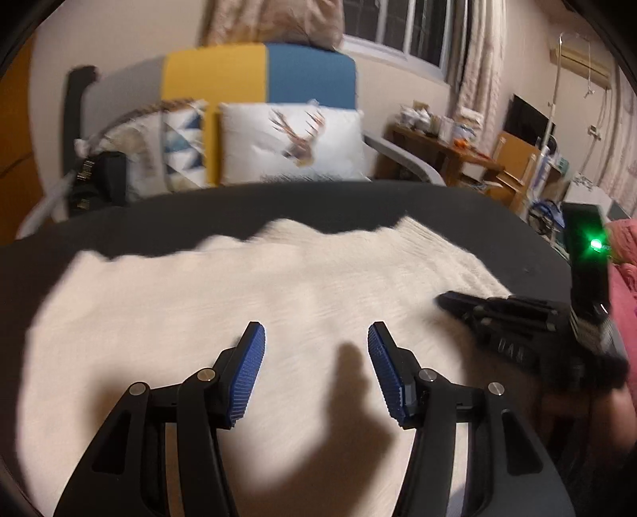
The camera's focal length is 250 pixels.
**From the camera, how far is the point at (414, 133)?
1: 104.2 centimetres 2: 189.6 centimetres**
1

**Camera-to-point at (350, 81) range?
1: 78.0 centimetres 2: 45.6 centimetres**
1

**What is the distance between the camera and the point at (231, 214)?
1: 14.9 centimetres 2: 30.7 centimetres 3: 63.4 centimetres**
2

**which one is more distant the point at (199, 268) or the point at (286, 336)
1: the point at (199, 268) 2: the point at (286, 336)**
1

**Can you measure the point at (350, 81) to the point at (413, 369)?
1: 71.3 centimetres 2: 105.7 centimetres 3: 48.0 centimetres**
2

